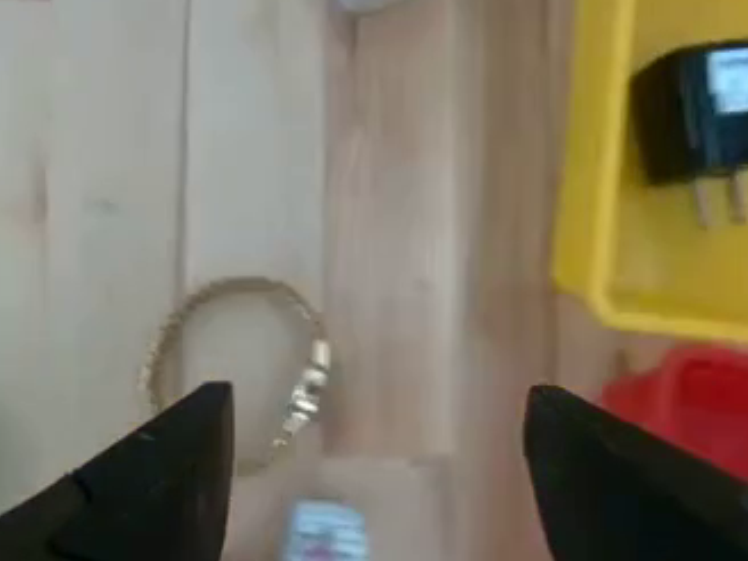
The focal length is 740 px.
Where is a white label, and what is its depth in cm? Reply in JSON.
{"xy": [733, 64], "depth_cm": 22.0}
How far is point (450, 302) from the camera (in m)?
0.243
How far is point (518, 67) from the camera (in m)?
0.250
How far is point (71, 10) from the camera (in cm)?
23.6
